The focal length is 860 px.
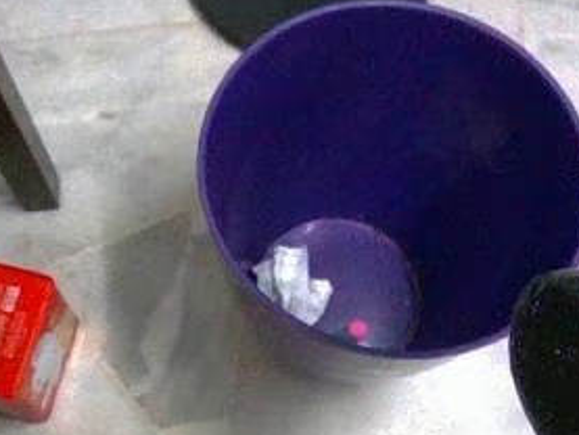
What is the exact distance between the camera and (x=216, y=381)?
2.590 feet

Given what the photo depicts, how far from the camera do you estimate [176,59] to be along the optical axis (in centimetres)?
91.3

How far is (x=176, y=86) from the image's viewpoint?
90.1 centimetres

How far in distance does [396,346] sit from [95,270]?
0.295 metres

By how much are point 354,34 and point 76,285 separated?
1.208ft

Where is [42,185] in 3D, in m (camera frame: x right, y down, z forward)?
(-0.234, -0.031, 0.787)

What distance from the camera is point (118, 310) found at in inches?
31.71

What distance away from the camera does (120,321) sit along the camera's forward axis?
2.632ft

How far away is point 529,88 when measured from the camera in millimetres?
622

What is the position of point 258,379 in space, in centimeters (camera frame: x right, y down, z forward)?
(-3.0, 15.2, 79.4)

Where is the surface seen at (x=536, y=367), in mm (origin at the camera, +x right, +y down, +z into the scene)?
(28, 17, 102)

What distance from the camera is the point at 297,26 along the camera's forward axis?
23.69 inches

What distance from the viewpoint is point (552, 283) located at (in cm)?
10.0

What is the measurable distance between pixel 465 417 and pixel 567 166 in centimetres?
28.6

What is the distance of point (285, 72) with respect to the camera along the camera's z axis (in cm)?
62.9

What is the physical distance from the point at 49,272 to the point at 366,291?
0.307 metres
